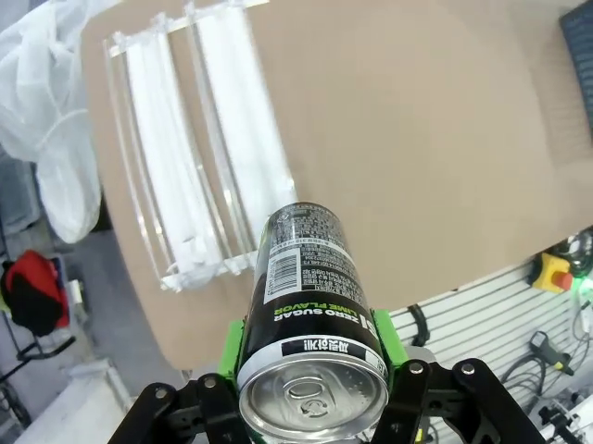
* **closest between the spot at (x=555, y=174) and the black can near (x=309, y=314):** black can near (x=309, y=314)
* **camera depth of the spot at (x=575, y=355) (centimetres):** 68.6
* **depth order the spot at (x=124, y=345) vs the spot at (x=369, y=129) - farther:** spot at (x=124, y=345)
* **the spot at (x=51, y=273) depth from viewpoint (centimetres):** 116.7
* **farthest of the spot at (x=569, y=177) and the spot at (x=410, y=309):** spot at (x=410, y=309)
